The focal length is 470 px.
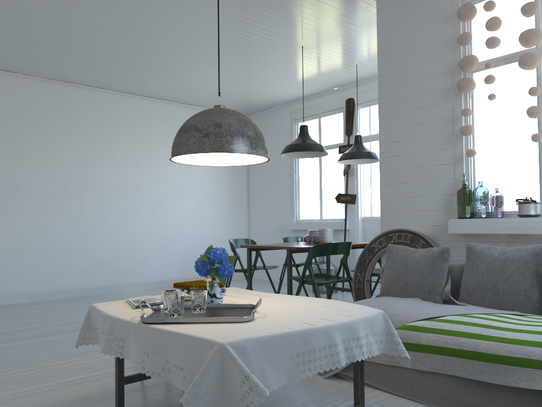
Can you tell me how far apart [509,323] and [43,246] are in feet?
23.2

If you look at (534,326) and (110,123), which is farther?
(110,123)

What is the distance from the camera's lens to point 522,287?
345cm

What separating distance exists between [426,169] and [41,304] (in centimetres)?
601

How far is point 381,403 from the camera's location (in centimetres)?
311

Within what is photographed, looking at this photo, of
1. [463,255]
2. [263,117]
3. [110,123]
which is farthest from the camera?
[263,117]

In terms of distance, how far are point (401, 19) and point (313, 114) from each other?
4234 mm

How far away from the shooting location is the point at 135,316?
2.56 meters

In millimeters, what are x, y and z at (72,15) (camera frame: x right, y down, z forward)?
(-2330, -2300, 5502)

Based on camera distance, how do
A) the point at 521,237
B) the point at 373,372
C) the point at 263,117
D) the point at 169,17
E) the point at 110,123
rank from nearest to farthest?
the point at 373,372
the point at 521,237
the point at 169,17
the point at 110,123
the point at 263,117

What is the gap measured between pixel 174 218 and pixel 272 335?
24.7ft

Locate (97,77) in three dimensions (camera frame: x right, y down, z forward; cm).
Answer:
(-287, -223, 778)

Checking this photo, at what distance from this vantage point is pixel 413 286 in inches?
158

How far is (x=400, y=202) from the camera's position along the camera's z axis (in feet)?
16.1

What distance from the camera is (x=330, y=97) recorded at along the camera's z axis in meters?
8.78

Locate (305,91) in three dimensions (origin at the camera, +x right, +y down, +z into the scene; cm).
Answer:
(64, -225, 878)

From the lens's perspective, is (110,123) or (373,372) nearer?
(373,372)

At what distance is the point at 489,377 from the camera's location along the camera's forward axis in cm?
276

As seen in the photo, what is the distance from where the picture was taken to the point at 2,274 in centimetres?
733

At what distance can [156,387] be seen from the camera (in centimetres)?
349

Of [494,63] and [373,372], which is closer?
[373,372]

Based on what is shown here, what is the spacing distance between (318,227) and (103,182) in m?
3.99

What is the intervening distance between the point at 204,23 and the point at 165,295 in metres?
4.23
